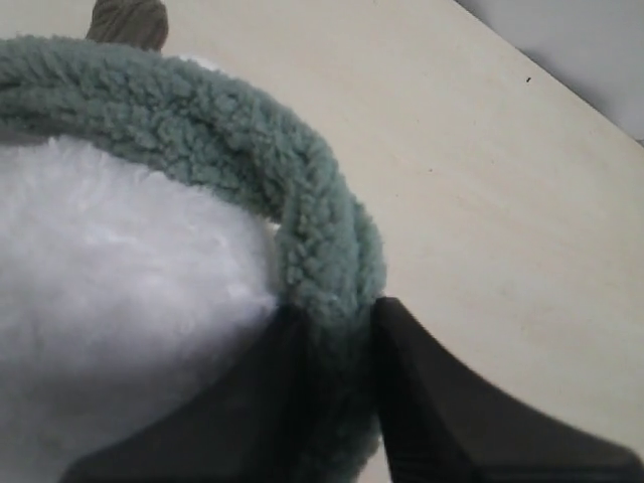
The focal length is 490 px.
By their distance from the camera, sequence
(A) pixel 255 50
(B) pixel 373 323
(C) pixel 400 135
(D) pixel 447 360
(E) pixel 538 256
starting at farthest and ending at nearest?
1. (E) pixel 538 256
2. (C) pixel 400 135
3. (A) pixel 255 50
4. (B) pixel 373 323
5. (D) pixel 447 360

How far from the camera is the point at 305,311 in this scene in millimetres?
108

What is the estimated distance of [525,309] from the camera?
1.492 feet

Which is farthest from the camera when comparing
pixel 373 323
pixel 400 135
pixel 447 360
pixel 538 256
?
pixel 538 256

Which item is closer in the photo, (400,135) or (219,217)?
(219,217)

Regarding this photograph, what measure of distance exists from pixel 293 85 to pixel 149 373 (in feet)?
0.97

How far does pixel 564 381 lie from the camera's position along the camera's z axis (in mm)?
466

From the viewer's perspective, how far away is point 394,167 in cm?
40.2

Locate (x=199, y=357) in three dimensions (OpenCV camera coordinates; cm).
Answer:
(-2.5, 2.8, 10.3)

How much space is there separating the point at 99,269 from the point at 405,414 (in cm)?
6.6

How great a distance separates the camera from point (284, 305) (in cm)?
11.3

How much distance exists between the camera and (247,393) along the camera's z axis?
0.08m

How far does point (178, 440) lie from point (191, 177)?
66mm

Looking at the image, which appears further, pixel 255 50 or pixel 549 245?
pixel 549 245

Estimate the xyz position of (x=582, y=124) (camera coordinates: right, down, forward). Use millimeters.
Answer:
(285, -107, 548)

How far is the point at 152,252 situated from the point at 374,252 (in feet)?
0.16

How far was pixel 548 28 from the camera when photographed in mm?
471

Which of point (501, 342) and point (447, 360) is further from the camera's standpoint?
point (501, 342)

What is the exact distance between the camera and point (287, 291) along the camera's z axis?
11.1 centimetres

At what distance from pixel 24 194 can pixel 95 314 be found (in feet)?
0.10

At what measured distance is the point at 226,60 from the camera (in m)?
0.34

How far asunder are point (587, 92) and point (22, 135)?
57.1 centimetres

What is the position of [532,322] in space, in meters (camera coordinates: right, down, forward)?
(0.193, 0.092, 0.457)
